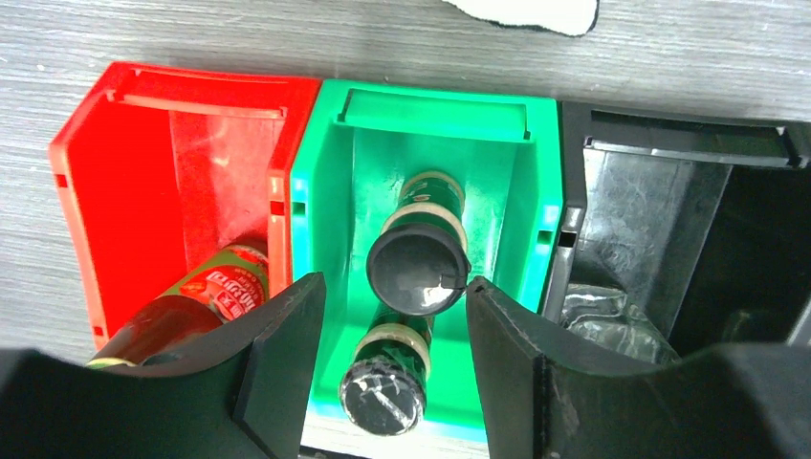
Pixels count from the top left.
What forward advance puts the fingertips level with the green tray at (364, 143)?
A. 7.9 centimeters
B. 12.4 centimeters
B
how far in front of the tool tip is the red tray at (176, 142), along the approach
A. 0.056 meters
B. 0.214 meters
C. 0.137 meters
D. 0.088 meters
C
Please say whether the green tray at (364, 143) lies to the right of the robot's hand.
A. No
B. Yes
A
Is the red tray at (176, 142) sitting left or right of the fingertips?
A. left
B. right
A
